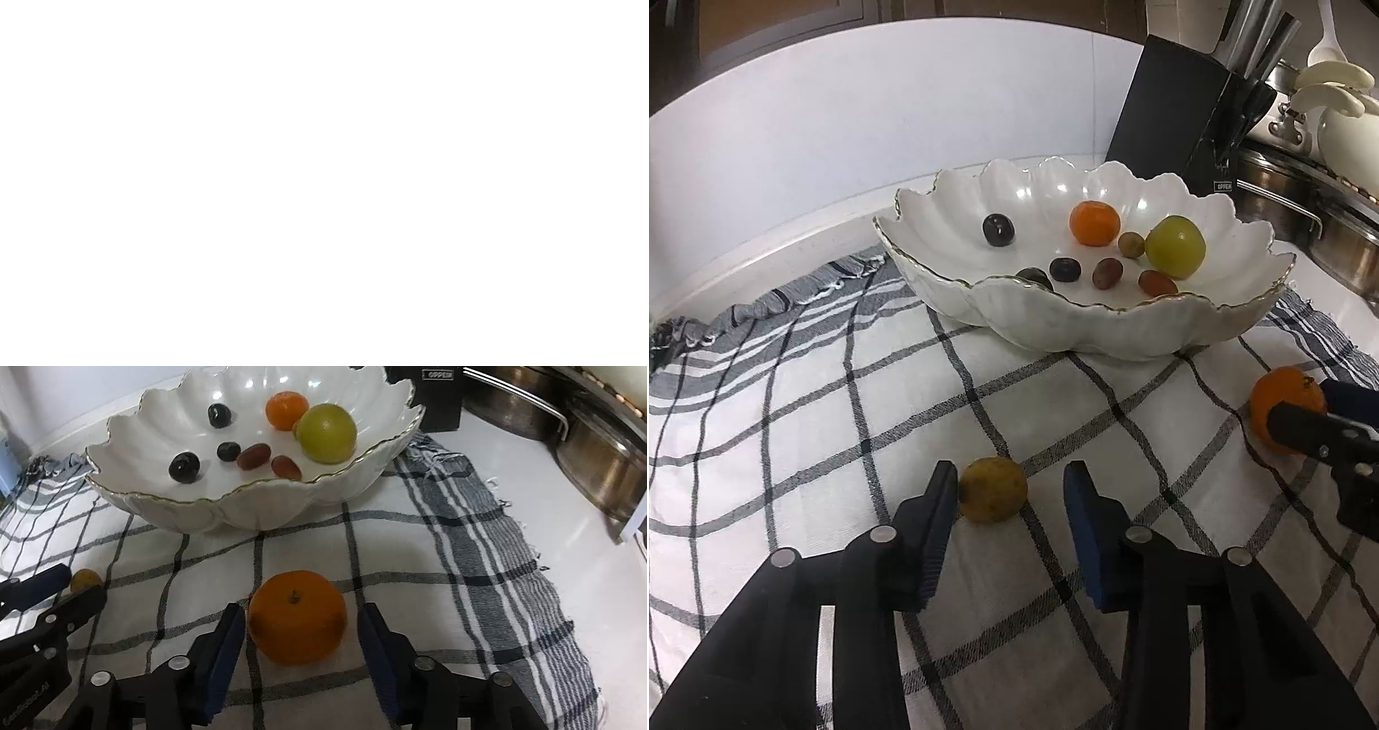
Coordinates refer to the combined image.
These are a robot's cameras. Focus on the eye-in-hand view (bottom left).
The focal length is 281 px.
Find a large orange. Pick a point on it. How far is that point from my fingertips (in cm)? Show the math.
Where the fingertips would meet: pixel (303, 610), depth: about 12.9 cm
Large orange: pixel (297, 617), depth: about 11.3 cm
Forward = object depth - fingertip depth = 11.3 - 12.9 = -1.6 cm
Right of the fingertips: about -0.3 cm
Down from the fingertips: about -0.2 cm
Distance = sqrt(forward^2 + right^2 + down^2) = sqrt((-1.6)^2 + (-0.3)^2 + (-0.2)^2) = 1.6 cm
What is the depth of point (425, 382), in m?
0.236
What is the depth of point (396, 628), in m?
0.138
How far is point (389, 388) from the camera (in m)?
0.223
